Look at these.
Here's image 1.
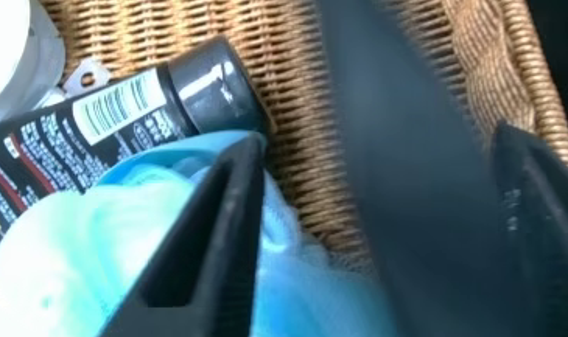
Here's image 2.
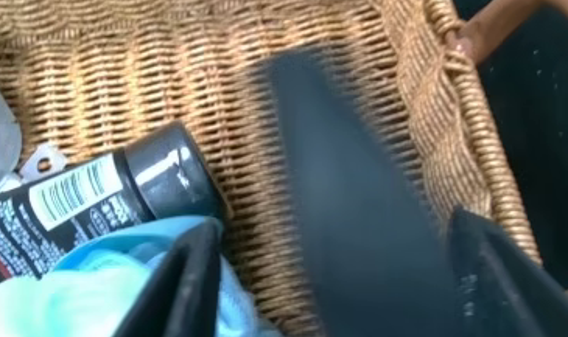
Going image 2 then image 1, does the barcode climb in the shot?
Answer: yes
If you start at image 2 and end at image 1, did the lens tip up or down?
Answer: down
